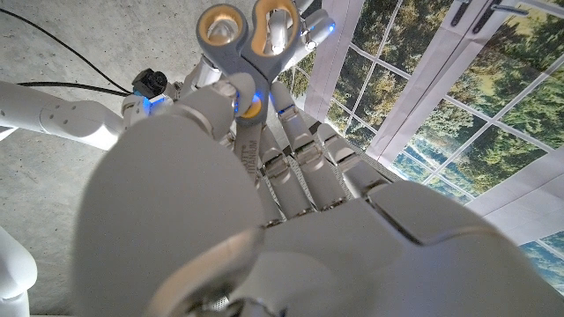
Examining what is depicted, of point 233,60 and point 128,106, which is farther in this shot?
point 128,106

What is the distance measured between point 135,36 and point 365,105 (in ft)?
2.739

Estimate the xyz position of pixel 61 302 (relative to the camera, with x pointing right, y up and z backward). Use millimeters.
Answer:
(-1128, -670, -1025)

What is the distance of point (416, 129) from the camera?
616mm

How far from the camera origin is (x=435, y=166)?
2.042 ft

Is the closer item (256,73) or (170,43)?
(256,73)

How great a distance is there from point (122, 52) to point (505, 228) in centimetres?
129.5

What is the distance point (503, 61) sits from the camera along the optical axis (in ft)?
1.389

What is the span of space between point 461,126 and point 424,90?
0.130 metres

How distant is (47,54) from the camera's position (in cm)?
55.4

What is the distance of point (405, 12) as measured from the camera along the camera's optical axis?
0.515 metres

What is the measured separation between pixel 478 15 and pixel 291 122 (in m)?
0.575

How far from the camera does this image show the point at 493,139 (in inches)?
19.54

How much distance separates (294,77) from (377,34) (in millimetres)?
467

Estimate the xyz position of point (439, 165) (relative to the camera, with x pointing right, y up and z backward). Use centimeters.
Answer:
(50.5, -0.7, -61.3)

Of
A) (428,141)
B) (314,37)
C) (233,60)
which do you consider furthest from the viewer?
(428,141)

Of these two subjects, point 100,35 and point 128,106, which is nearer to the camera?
point 128,106

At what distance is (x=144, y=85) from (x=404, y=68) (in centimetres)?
65.0

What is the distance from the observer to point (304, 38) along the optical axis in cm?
22.9

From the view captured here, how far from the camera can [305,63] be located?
2.961 ft

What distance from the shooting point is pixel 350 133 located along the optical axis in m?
0.829

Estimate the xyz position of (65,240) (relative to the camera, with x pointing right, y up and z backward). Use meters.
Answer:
(-0.928, -0.314, -0.859)

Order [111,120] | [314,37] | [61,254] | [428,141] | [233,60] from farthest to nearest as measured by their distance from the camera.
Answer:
[61,254] > [428,141] > [111,120] > [314,37] > [233,60]
